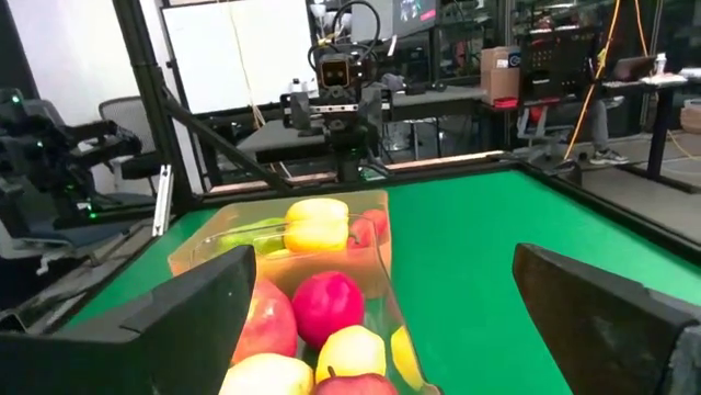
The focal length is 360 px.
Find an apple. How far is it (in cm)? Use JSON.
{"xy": [326, 307], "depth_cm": 30.8}
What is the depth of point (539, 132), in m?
3.369
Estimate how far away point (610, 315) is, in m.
0.072
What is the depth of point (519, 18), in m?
3.382
